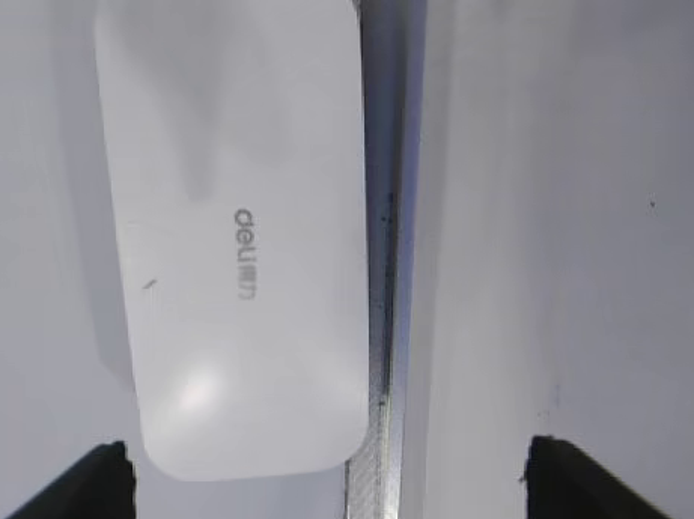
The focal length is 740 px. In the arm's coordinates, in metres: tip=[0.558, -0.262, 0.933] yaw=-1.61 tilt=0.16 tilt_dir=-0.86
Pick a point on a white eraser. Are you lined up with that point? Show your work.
White eraser: pixel (234, 97)
Where the gripper would land: (292, 353)
Gap right in the picture: about -0.011 m
Gap up in the picture: about 0.061 m
Picture right, in the arm's axes = (cos(yaw), sin(yaw)) = (cos(-1.61), sin(-1.61)) = (-0.039, -0.999)
Picture up, in the arm's axes = (-sin(yaw), cos(yaw)) = (0.999, -0.039)
Move = gap right * picture right + gap up * picture up = -0.011 * (-0.039, -0.999) + 0.061 * (0.999, -0.039) = (0.061, 0.009) m
Goal = tip + move = (0.558, -0.262) + (0.061, 0.009) = (0.619, -0.253) m
Distance to move = sqrt(0.061^2 + 0.009^2) = 0.062 m
Lined up (within 0.02 m)? 0.062 >= 0.02, so no
